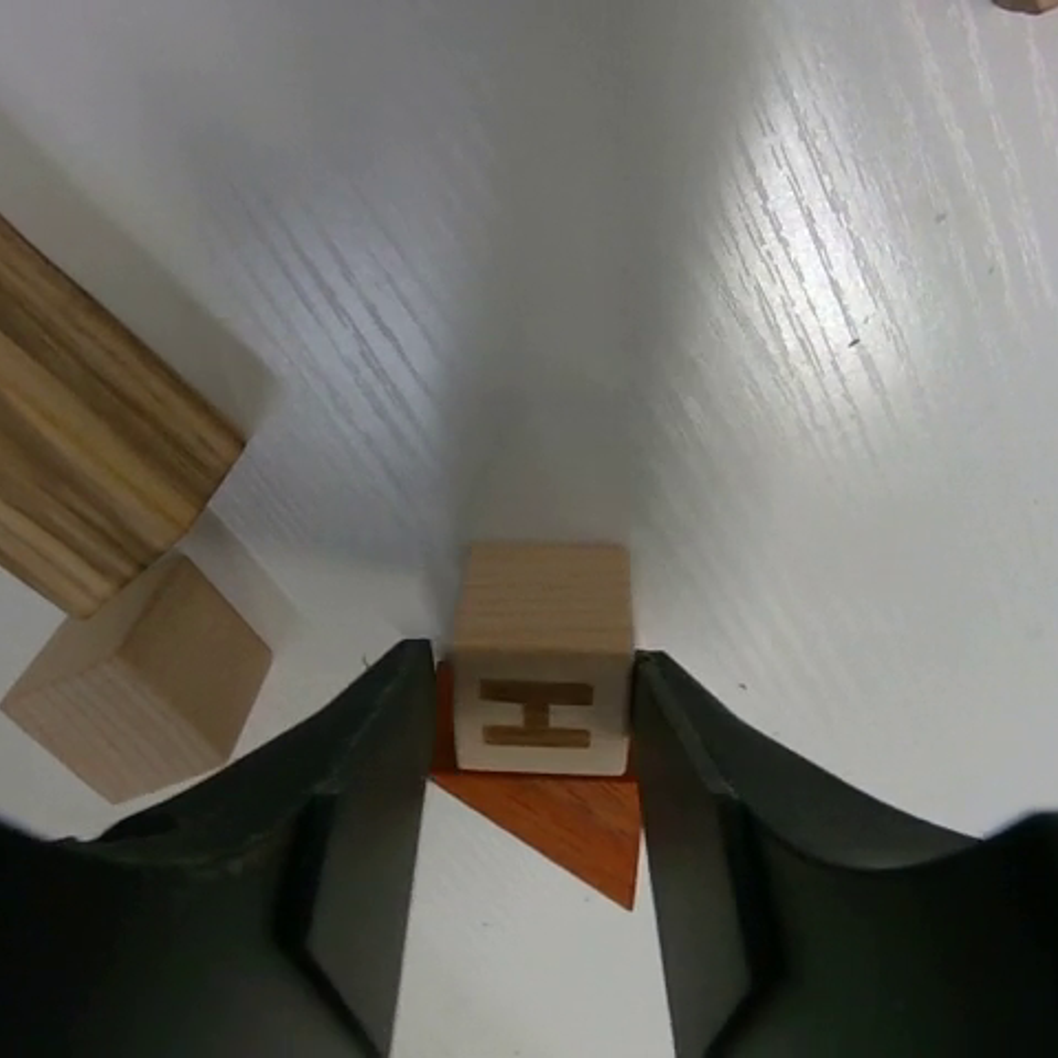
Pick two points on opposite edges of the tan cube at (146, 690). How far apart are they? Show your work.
Physical size: about 4.0 cm
Edge pixels: (74, 770), (227, 602)
Size in pixels = sqrt((227 - 74)^2 + (770 - 602)^2) = 227 px
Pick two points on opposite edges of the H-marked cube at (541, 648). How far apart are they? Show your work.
Physical size: about 4.0 cm
Edge pixels: (539, 772), (544, 545)
Size in pixels = sqrt((544 - 539)^2 + (772 - 545)^2) = 227 px
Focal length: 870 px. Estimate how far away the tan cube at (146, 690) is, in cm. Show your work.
Distance = focal length * physical size / size in pixels = 870 * 4.0 / 227 = 15.3 cm
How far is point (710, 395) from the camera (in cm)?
14.1
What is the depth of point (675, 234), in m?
0.127
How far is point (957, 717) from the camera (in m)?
0.180
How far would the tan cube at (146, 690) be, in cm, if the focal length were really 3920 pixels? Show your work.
Distance = focal length * physical size / size in pixels = 3920 * 4.0 / 227 = 69.1 cm
